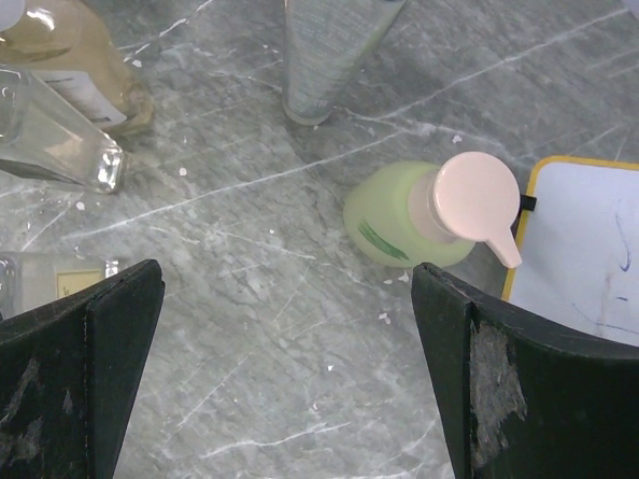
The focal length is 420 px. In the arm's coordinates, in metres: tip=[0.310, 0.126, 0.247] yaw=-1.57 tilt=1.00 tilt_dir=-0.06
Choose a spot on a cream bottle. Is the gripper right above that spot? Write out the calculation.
Cream bottle: pixel (26, 24)
Spot straight below the gripper: (275, 267)
Gap right in the picture: about -0.144 m
Gap up in the picture: about 0.132 m
Picture right, in the arm's axes = (cos(yaw), sin(yaw)) = (cos(-1.57), sin(-1.57)) = (0.001, -1.000)
Picture up, in the arm's axes = (-sin(yaw), cos(yaw)) = (1.000, 0.001)
Move = gap right * picture right + gap up * picture up = -0.144 * (0.001, -1.000) + 0.132 * (1.000, 0.001) = (0.132, 0.144) m
Target = tip + move = (0.310, 0.126) + (0.132, 0.144) = (0.442, 0.270) m
Length of the move = sqrt(0.132^2 + 0.144^2) = 0.195 m
Lined up (within 0.02 m)? 0.195 >= 0.02, so no
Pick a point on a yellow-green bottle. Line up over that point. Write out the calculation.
Yellow-green bottle: pixel (417, 212)
Spot straight below the gripper: (275, 267)
Gap right in the picture: about 0.079 m
Gap up in the picture: about 0.032 m
Picture right, in the arm's axes = (cos(yaw), sin(yaw)) = (cos(-1.57), sin(-1.57)) = (0.001, -1.000)
Picture up, in the arm's axes = (-sin(yaw), cos(yaw)) = (1.000, 0.001)
Move = gap right * picture right + gap up * picture up = 0.079 * (0.001, -1.000) + 0.032 * (1.000, 0.001) = (0.032, -0.079) m
Target = tip + move = (0.310, 0.126) + (0.032, -0.079) = (0.342, 0.047) m
Length of the move = sqrt(0.032^2 + (-0.079)^2) = 0.085 m
Lined up before moving (within 0.02 m)? 0.085 >= 0.02, so no
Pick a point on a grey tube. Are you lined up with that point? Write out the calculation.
Grey tube: pixel (343, 5)
Spot straight below the gripper: (275, 267)
Gap right in the picture: about 0.032 m
Gap up in the picture: about 0.149 m
Picture right, in the arm's axes = (cos(yaw), sin(yaw)) = (cos(-1.57), sin(-1.57)) = (0.001, -1.000)
Picture up, in the arm's axes = (-sin(yaw), cos(yaw)) = (1.000, 0.001)
Move = gap right * picture right + gap up * picture up = 0.032 * (0.001, -1.000) + 0.149 * (1.000, 0.001) = (0.149, -0.032) m
Target = tip + move = (0.310, 0.126) + (0.149, -0.032) = (0.459, 0.094) m
Length of the move = sqrt(0.149^2 + (-0.032)^2) = 0.152 m
Lined up (within 0.02 m)? 0.152 >= 0.02, so no
